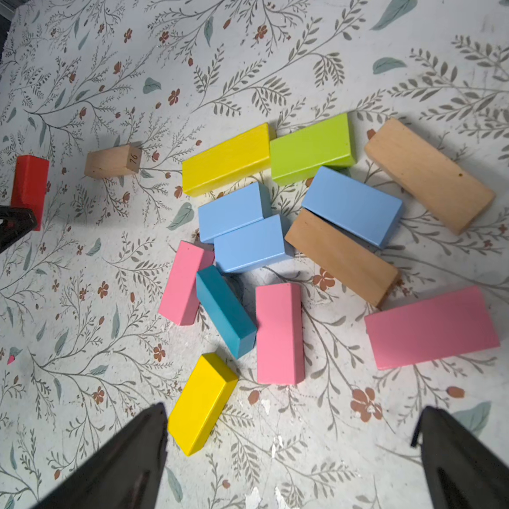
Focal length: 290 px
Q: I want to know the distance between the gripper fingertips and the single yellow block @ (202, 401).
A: Something like 14.1 centimetres.
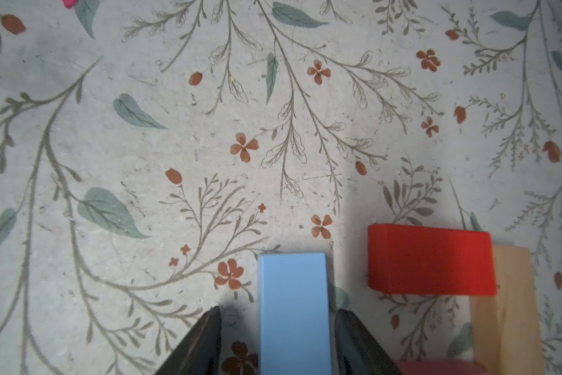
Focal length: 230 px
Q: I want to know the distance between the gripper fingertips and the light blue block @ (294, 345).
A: Something like 1.0 centimetres.
